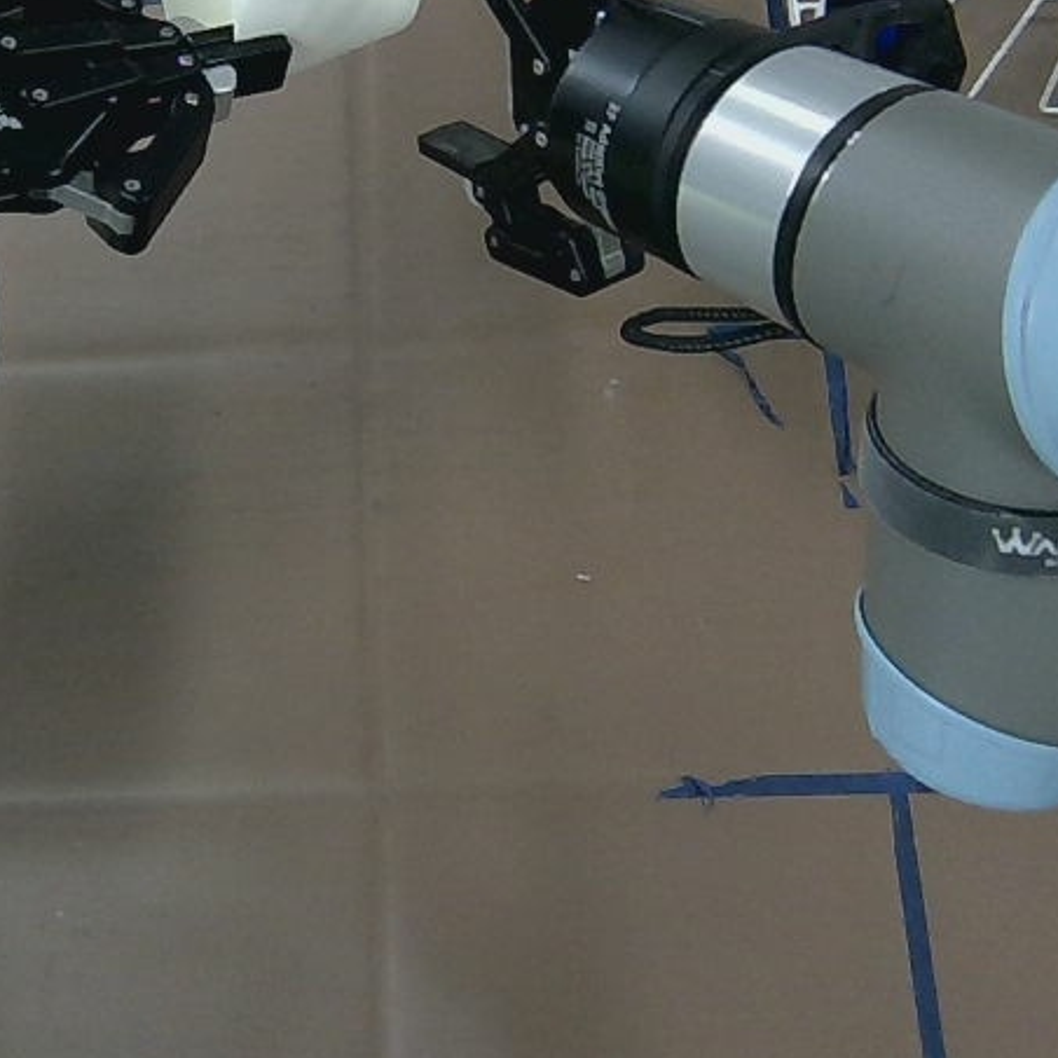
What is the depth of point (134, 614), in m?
0.831
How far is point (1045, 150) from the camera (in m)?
0.387
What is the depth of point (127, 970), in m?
0.760
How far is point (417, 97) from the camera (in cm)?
95.0
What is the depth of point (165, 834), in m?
0.784
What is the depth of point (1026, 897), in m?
0.749
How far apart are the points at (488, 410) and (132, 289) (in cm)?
20.9
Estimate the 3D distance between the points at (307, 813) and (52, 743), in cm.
13.1
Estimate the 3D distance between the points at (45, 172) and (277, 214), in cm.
40.5
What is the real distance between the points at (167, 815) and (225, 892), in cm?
4.7
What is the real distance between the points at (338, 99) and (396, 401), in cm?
19.3
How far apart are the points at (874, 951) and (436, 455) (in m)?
0.314
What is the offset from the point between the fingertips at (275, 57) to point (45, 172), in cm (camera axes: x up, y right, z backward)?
-5.1, -7.1, 7.4
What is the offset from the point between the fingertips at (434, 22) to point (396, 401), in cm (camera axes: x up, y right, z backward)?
-14.5, -0.4, -26.3
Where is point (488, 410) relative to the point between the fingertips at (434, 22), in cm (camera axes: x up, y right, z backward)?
-15.0, 4.5, -25.9
